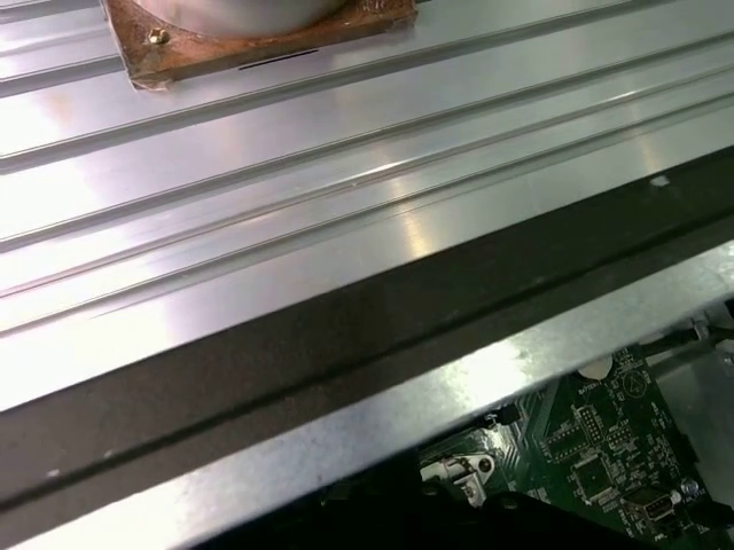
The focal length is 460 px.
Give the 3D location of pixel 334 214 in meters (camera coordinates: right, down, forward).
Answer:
(-0.016, -0.034, 0.234)

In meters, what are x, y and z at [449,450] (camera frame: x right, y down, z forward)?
(0.036, 0.073, 0.195)

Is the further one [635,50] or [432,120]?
[635,50]

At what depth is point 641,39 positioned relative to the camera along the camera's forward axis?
28.3cm

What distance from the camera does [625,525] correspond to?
0.663 feet

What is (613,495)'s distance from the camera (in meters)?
0.204

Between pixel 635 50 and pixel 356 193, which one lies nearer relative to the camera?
pixel 356 193

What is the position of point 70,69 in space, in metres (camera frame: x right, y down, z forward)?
(-0.149, -0.107, 0.226)

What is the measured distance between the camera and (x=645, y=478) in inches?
8.17

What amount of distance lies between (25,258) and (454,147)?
8.57 inches

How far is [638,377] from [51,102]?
12.47 inches

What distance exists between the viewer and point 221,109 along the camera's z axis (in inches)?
9.22

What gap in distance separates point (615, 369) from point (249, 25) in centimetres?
24.9

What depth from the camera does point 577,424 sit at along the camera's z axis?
0.208 metres

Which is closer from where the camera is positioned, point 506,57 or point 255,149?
point 255,149

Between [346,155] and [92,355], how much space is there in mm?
156

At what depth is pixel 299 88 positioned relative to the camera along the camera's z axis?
0.243 metres

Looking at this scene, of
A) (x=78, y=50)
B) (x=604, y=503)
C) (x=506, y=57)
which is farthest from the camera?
(x=506, y=57)

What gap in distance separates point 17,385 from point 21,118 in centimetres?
12.7

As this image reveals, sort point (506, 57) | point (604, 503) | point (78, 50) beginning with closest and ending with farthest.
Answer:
point (604, 503) → point (78, 50) → point (506, 57)

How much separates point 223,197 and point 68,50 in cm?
11.0

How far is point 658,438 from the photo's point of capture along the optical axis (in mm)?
213

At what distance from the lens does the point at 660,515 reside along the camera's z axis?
19.5cm
